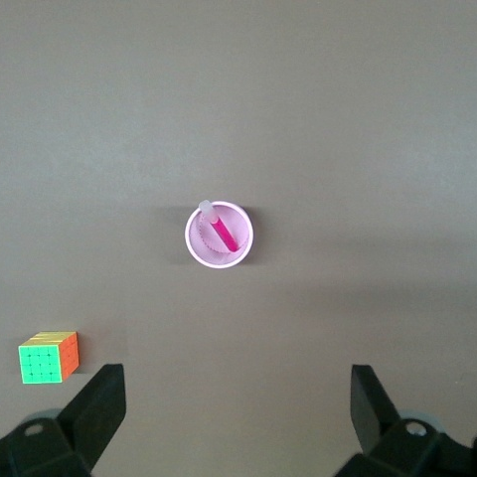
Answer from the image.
- Looking down the gripper's axis, how far ahead of the tips is the cup near 219,258 (centimeters)?
- That'd be 40.0 centimetres.
- Is the cup near 219,258 on the left or right of the gripper as seen in the photo?
- The cup near 219,258? left.
